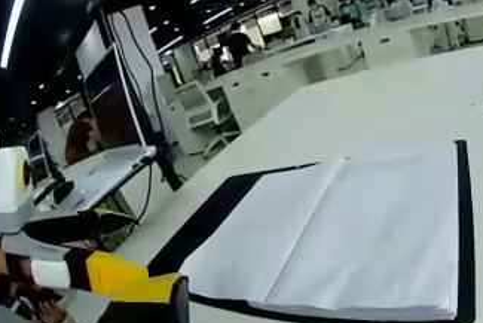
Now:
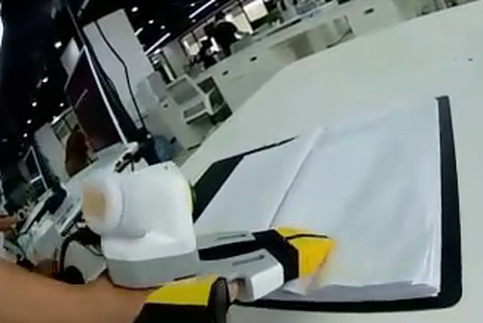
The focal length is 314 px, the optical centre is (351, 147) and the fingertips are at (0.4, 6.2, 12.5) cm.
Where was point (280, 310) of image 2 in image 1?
out of view
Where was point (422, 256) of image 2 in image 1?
[442, 284]
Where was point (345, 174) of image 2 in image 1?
[368, 206]
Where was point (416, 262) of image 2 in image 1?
[436, 289]
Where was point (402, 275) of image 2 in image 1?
[422, 300]
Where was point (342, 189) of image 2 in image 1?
[366, 220]
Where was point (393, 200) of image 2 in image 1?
[414, 233]
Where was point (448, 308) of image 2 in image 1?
out of view
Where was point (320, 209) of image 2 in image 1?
[344, 236]
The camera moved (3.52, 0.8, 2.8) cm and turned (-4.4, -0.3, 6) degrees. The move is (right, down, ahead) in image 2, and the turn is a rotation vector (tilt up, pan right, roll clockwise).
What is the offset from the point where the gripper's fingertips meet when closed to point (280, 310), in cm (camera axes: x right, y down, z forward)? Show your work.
In image 1: out of view, so can't triangulate
Depth by eye ≈ 24.1 cm
Right of the camera ≈ -6.2 cm
Down from the camera ≈ 14.1 cm
Offset = (right, down, depth) − fingertips = (-6.2, 14.1, 24.1) − (0.4, 6.2, 12.5) = (-6.6, 7.9, 11.6) cm
If I closed now, would that point be between the fingertips? no
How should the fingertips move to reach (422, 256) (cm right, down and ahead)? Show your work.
In image 1: (442, 284)
Lens distortion: too large to triangulate
Depth by eye ≈ 21.4 cm
Right of the camera ≈ 5.2 cm
Down from the camera ≈ 7.9 cm
Offset = (right, down, depth) − fingertips = (5.2, 7.9, 21.4) − (0.4, 6.2, 12.5) = (4.8, 1.7, 8.9) cm
If I closed now, would that point be between the fingertips? no
